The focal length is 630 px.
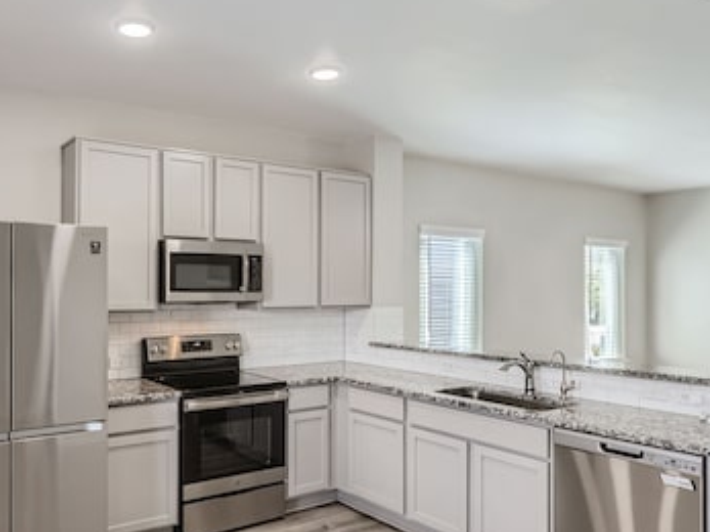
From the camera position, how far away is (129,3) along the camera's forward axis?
8.33 ft

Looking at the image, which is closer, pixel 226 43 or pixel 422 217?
pixel 226 43

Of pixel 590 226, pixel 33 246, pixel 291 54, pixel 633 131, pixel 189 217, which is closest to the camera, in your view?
pixel 33 246

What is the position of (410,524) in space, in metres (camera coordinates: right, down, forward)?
(0.31, 1.56, 3.83)

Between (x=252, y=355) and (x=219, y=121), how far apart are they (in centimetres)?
170

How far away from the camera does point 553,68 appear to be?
3643 mm

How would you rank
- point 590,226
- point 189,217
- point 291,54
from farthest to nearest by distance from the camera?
point 590,226
point 189,217
point 291,54

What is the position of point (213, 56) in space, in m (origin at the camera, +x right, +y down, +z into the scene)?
(-0.74, -1.08, 3.19)

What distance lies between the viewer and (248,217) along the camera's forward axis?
13.7ft

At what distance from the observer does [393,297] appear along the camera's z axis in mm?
5113

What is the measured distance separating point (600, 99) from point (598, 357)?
448 cm

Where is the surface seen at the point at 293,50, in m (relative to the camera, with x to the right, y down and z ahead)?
(-0.33, -1.08, 3.18)

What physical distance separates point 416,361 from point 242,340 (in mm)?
1237

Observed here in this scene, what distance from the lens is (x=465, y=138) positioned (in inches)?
207

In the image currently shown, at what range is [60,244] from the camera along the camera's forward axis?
9.05 ft

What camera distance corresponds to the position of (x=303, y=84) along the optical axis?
12.2ft

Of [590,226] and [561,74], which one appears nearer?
[561,74]

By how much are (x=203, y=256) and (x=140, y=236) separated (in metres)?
0.43

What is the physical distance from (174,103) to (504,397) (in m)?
2.71

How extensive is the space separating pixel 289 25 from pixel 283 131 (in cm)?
189

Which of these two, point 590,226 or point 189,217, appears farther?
point 590,226

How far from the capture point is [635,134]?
5271mm

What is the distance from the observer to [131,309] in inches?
142
